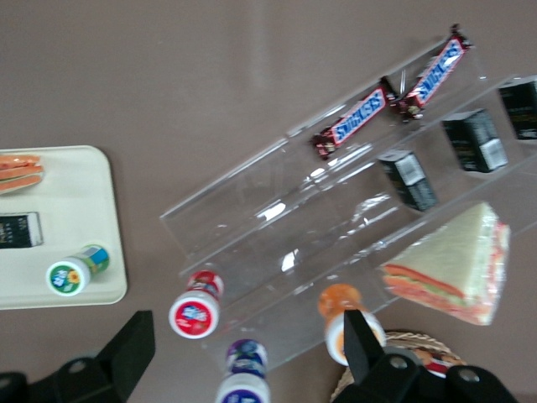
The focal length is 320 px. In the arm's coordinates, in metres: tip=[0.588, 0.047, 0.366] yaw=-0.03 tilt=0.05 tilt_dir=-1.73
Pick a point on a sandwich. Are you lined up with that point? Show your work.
Sandwich: at (453, 259)
Going straight down, the gripper lands at: (268, 193)
Offset right in the image ≈ 0.189 m
Offset up in the image ≈ -0.038 m
Image right, in the arm's axes = (cos(yaw), sin(yaw)) = (cos(-0.03), sin(-0.03)) = (1.000, -0.030)
Image up, in the arm's axes = (-sin(yaw), cos(yaw)) = (0.030, 1.000)
Move = offset right × image right + offset up × image up = 0.189 × (1.000, -0.030) + (-0.038) × (0.030, 1.000) = (0.188, -0.044) m
New position = tip + move = (0.588, 0.047) + (0.188, -0.044) = (0.776, 0.003) m
Distance to move = √(0.188² + (-0.044)²) = 0.193 m
Lined up (within 0.02 m)? 0.193 ≥ 0.02, so no
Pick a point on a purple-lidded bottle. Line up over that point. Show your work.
Purple-lidded bottle: at (245, 369)
Going straight down, the gripper lands at: (268, 193)
Offset right in the image ≈ -0.025 m
Offset up in the image ≈ -0.163 m
Image right, in the arm's axes = (cos(yaw), sin(yaw)) = (cos(-0.03), sin(-0.03)) = (1.000, -0.030)
Image up, in the arm's axes = (-sin(yaw), cos(yaw)) = (0.030, 1.000)
Move = offset right × image right + offset up × image up = -0.025 × (1.000, -0.030) + (-0.163) × (0.030, 1.000) = (-0.030, -0.162) m
New position = tip + move = (0.588, 0.047) + (-0.030, -0.162) = (0.558, -0.115) m
Distance to move = √((-0.030)² + (-0.162)²) = 0.165 m
Lined up before the move (within 0.02 m)? 0.165 ≥ 0.02, so no
